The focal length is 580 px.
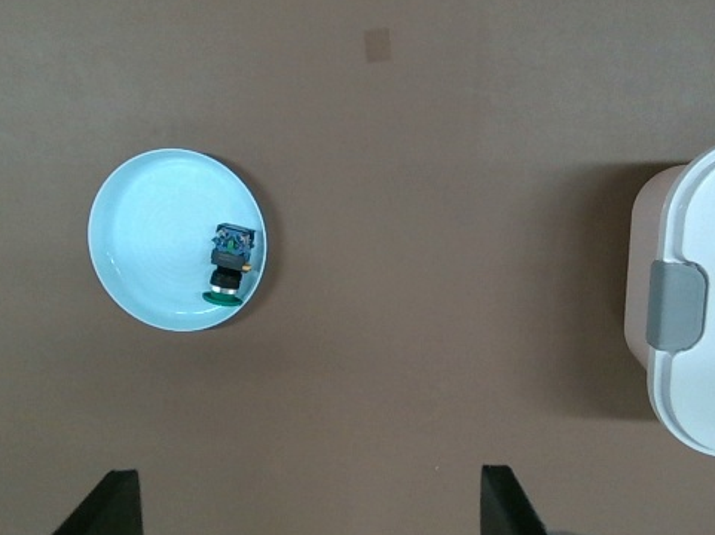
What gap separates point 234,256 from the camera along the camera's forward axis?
0.56 m

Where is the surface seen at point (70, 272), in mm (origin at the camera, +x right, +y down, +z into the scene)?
(-307, 5, 611)

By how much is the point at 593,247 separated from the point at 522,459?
23.1cm

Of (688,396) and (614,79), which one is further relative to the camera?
(614,79)

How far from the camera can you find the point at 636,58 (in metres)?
0.52

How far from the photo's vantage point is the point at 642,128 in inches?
21.02

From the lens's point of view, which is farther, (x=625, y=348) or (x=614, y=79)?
(x=625, y=348)

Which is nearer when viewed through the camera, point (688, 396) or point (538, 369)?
point (688, 396)

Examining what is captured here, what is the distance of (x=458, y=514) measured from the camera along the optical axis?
619 millimetres

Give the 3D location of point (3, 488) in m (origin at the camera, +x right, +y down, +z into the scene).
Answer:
(-0.414, 0.258, 0.666)

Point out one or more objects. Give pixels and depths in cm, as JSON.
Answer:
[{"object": "plate", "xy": [146, 232], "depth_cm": 59.3}, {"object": "switch", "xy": [228, 262], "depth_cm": 55.9}]

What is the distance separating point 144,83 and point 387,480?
48.1cm

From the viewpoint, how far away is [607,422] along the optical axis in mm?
586

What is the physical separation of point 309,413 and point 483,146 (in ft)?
1.07

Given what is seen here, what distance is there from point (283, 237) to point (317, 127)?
11.4cm

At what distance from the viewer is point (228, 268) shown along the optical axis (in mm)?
564

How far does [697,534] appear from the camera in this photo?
59.9cm

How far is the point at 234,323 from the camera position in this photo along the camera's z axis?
0.60 m
